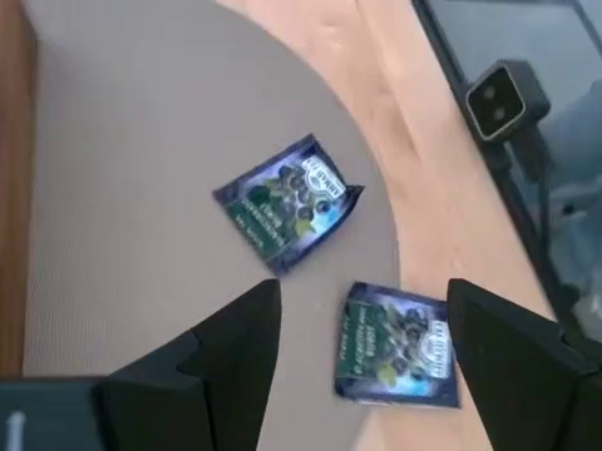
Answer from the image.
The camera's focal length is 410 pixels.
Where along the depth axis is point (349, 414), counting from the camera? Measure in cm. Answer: Around 22.0 centimetres.
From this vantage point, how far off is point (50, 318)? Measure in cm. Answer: 20.4 centimetres or so.
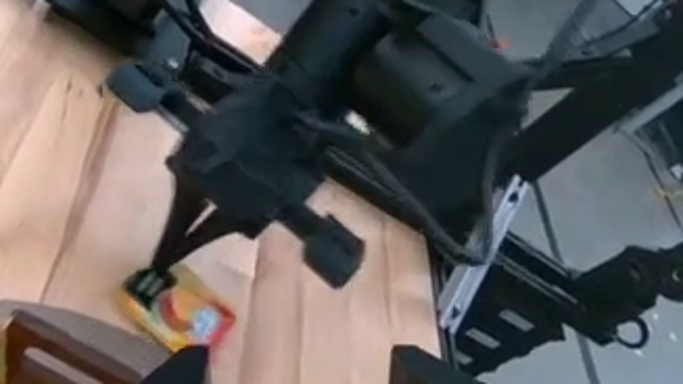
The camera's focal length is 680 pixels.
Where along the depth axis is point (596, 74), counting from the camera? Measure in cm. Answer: Around 58.0 centimetres.
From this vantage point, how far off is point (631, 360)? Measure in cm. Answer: 299.5 centimetres or so.
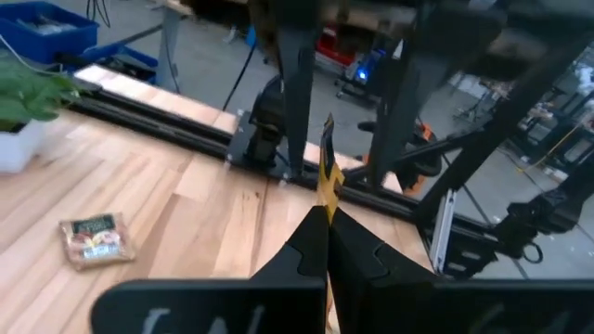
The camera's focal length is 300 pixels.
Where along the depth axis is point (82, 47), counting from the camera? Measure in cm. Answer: Around 218.9 centimetres.
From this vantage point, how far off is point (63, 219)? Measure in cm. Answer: 35.7 centimetres or so.
